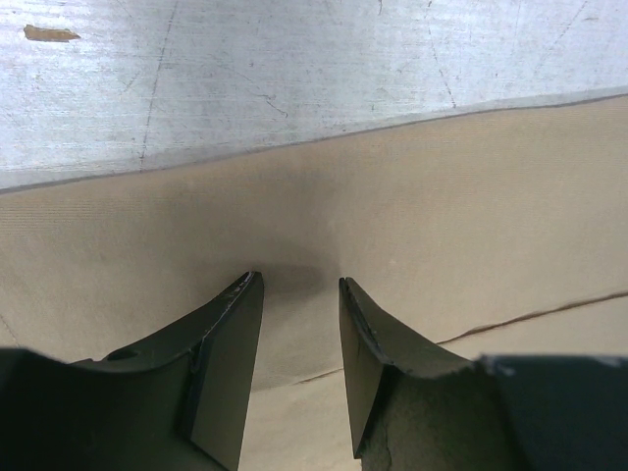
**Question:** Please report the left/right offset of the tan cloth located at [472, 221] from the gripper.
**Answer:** My estimate is 76 mm to the right.

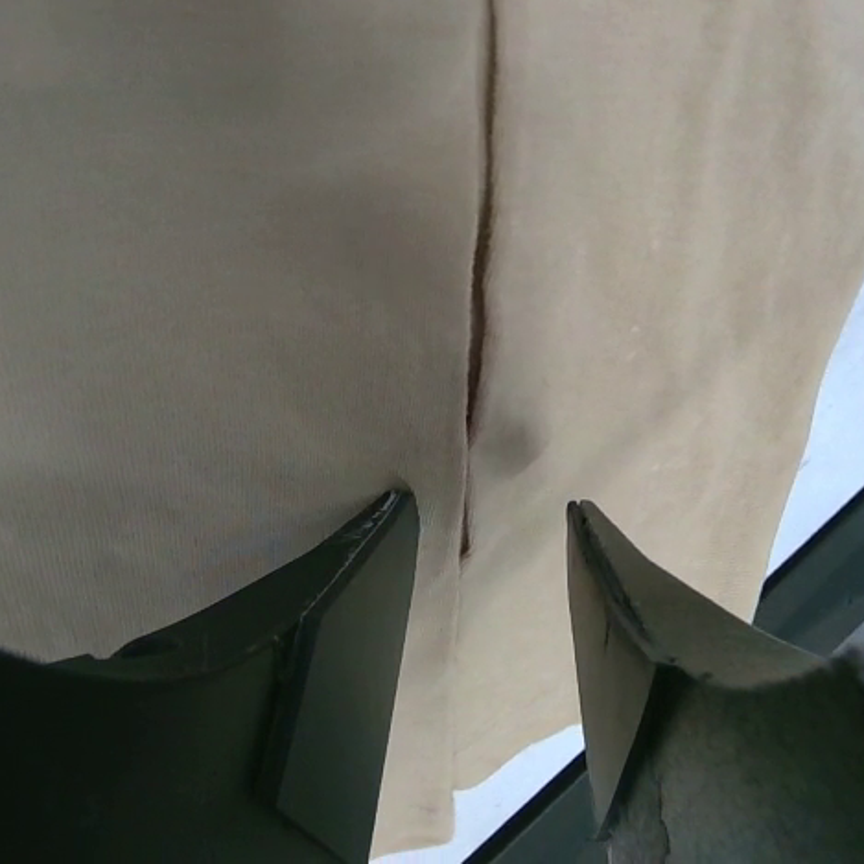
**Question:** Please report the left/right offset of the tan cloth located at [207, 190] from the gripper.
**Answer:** My estimate is 38 mm to the left.

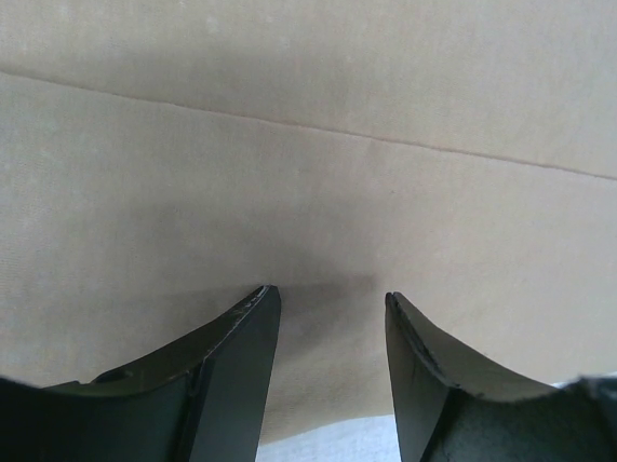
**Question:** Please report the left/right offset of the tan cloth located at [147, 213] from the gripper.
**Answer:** My estimate is 54 mm to the left.

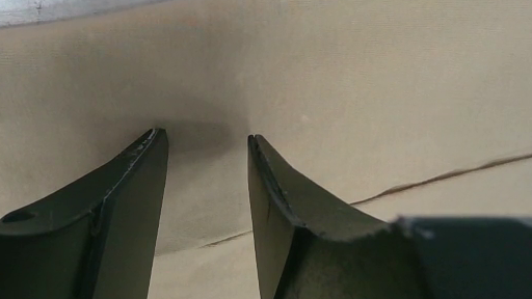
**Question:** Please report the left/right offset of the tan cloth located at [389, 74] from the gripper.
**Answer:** My estimate is 77 mm to the right.

